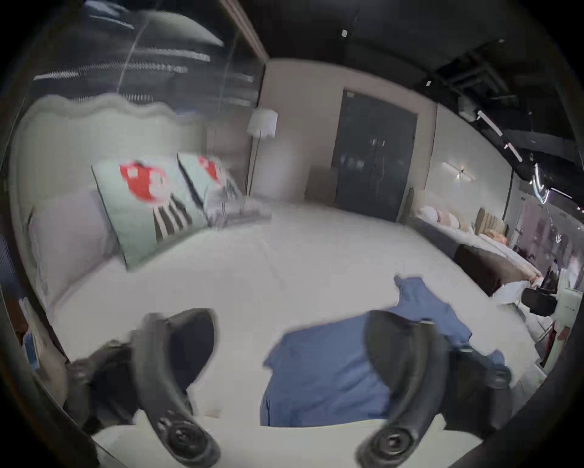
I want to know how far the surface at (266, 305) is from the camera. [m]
I'd say 0.384 metres.
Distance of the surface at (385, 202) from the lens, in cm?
The depth is 282.8 centimetres.
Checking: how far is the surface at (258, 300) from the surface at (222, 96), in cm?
205.7 centimetres or so.
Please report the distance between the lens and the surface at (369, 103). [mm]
Somewhere near 2199 millimetres.
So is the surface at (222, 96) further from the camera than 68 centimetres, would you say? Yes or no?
Yes.
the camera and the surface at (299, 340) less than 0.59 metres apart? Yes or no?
Yes.
